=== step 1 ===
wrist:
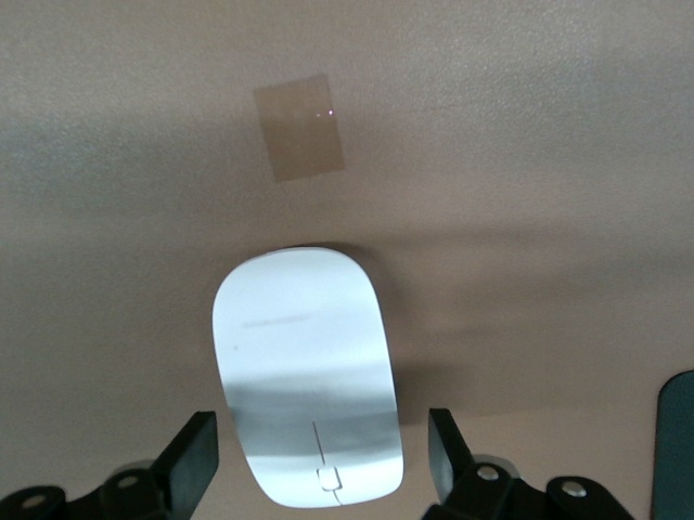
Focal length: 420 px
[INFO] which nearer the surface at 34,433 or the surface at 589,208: the surface at 589,208
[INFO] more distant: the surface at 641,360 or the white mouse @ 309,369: the surface at 641,360
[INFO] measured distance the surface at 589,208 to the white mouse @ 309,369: 111mm
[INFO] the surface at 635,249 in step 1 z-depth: 149mm
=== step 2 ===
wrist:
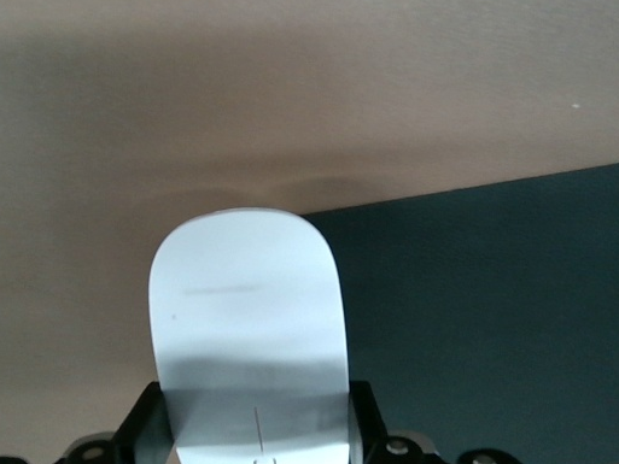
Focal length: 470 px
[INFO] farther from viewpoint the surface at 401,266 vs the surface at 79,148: the surface at 401,266
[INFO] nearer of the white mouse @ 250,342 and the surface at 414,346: the white mouse @ 250,342
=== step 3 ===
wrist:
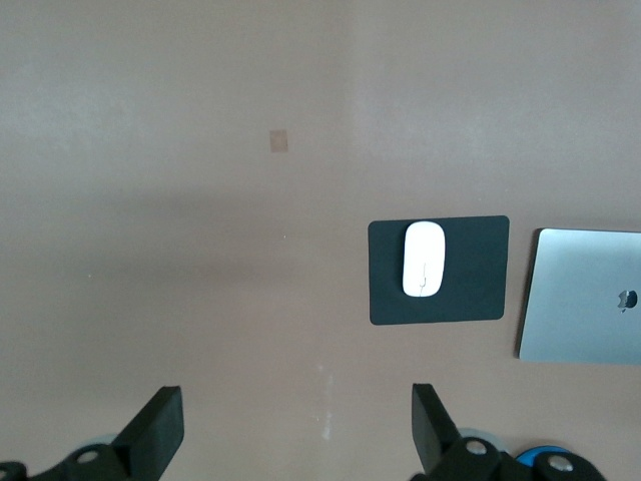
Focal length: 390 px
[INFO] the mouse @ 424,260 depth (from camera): 569mm
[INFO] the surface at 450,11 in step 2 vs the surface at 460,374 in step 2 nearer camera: the surface at 450,11 in step 2
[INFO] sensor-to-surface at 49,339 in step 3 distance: 599mm
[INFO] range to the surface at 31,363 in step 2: 206mm
